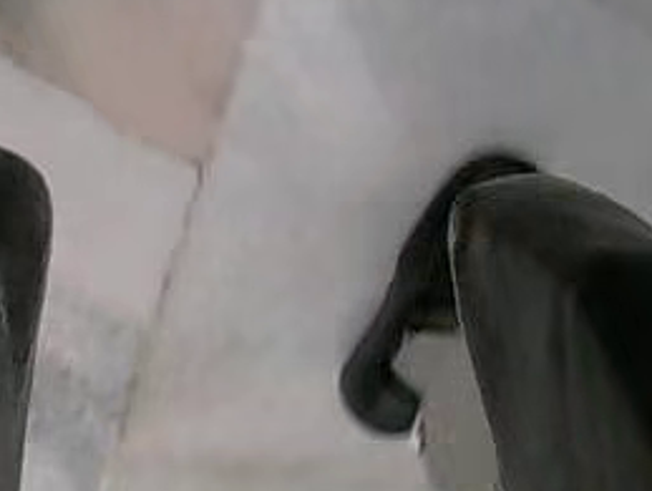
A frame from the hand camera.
what's the real distance pixel 154,439 to pixel 106,197
Report lengths in cm. Round it. Digits only.
Answer:
16
200 centimetres — is pixel 404,366 closer than that to the camera?
Answer:
yes
Pixel 640,33 — depth in cm? Round it. Digits only.
Answer:
67
how far away is pixel 154,439 from the camera in this shot
Report lengths in cm. Round it. Digits only.
Answer:
68
Which is the more faraway one, pixel 331,273 or pixel 532,255?
Answer:
pixel 331,273
what depth is pixel 298,101 at
Report lengths in cm. Round it. Digits only.
Answer:
65
What depth would a depth sensor at the camera report for pixel 106,197 in cm? Round it. Digits only.
Answer:
65
Judging from the image, how far is pixel 532,255 from pixel 640,33 in cm? Round it. Digits only.
Answer:
62
